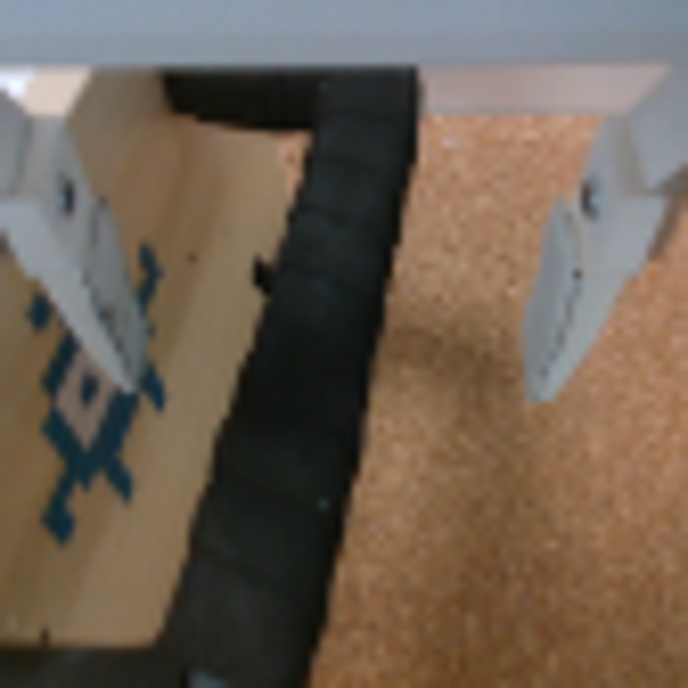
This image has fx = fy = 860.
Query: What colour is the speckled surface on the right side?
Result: Orange-brown
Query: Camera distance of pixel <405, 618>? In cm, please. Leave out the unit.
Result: 30.5
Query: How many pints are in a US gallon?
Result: 8 pints
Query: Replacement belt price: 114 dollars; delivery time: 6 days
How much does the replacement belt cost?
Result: The replacement belt costs 114 dollars.
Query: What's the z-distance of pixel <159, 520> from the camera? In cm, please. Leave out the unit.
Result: 27.2
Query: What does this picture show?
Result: A close, blurry view from a gripper with two pale jaws above a speckled brown surface, next to a wooden tray-like object with a dark edge and a patterned design.
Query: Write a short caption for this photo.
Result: An open gripper hovers over a dark edge between pale wood and a speckled surface.
